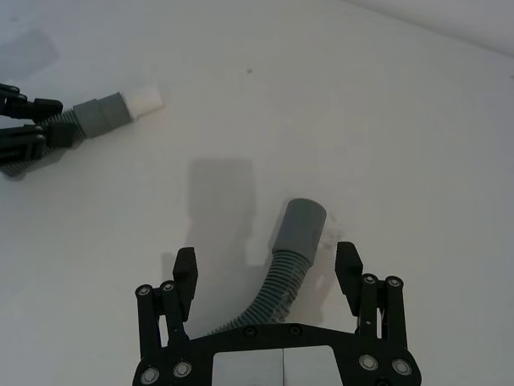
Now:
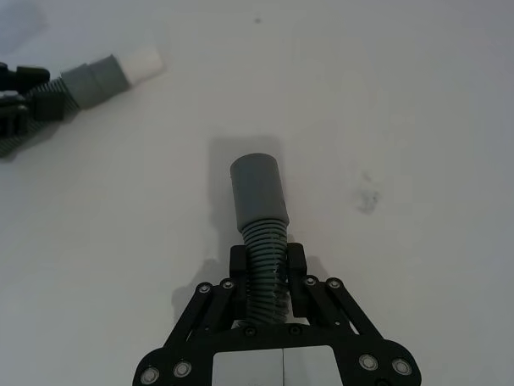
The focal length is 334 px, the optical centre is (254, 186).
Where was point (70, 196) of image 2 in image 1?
[72, 215]
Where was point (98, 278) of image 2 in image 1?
[94, 290]
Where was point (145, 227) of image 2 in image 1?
[138, 247]
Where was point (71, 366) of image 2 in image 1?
[65, 368]
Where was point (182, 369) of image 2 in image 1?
on the gripper
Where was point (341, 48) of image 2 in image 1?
[318, 101]
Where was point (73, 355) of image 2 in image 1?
[67, 359]
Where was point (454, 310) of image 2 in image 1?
hidden
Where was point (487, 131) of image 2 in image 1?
[434, 180]
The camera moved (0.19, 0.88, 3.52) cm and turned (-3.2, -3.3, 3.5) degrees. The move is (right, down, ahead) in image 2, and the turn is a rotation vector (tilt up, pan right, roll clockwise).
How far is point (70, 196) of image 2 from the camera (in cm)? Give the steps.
Match in image 1: (72, 215)
Lens distortion: small
Without the rotation = (72, 215) rotated by (3.2, 3.3, -3.5) degrees = (98, 206)
Shift in x = 98 - 70 = 28 px
Pixels from centre = 98 - 254 = -156 px
Depth = (focal length × move right - pixels from centre × move ahead) / shift = (334 × 0.19 - (-156) × 3.52) / 28 = (63.46 - (-549.12)) / 28 = 612.58 / 28 = 21.9 cm
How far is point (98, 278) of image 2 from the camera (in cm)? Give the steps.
Match in image 1: (94, 290)
Lens distortion: small
Without the rotation = (94, 290) rotated by (3.2, 3.3, -3.5) degrees = (125, 276)
Shift in x = 125 - 98 = 27 px
Pixels from centre = 125 - 254 = -129 px
Depth = (focal length × move right - pixels from centre × move ahead) / shift = (334 × 0.19 - (-129) × 3.52) / 27 = (63.46 - (-454.08)) / 27 = 517.54 / 27 = 19.2 cm
